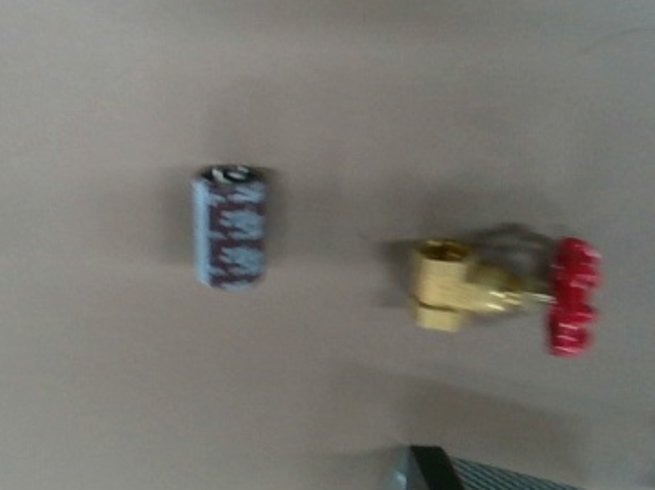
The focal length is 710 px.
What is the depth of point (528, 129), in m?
0.299
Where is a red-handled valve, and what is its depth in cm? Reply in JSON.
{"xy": [577, 264], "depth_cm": 28.4}
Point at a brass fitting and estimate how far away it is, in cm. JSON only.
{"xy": [452, 287], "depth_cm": 30.2}
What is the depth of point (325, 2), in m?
0.282
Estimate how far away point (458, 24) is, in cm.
28.4
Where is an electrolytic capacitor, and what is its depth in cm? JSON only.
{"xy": [227, 191], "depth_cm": 28.6}
